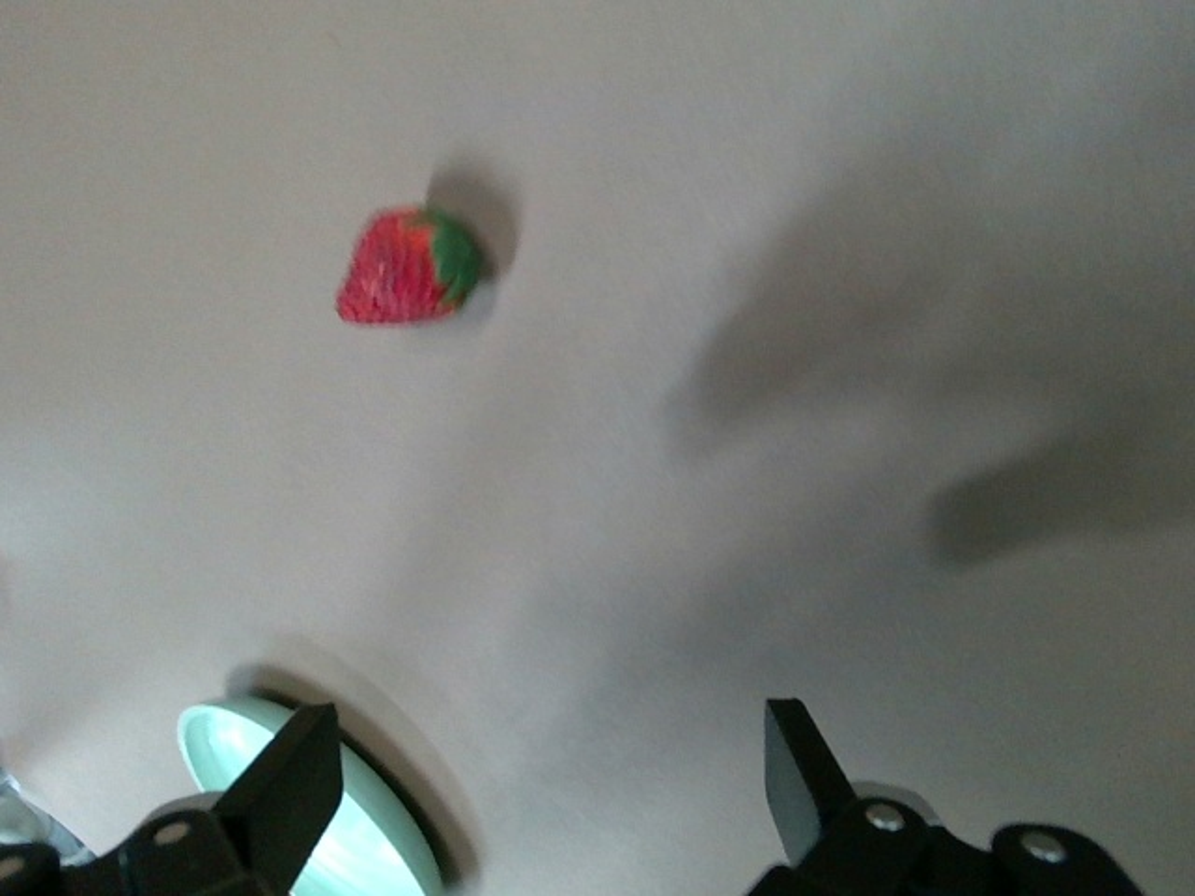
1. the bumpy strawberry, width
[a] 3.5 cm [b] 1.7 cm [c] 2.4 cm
[a]
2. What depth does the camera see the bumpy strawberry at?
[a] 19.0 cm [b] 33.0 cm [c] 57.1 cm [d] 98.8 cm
[a]
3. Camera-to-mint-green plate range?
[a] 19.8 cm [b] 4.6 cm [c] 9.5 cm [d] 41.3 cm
[d]
